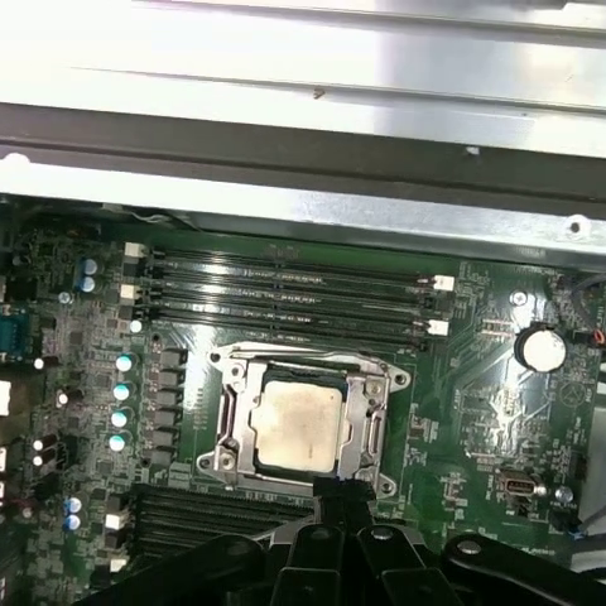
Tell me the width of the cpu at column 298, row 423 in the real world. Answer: 43mm.
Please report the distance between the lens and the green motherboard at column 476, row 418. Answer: 251mm.
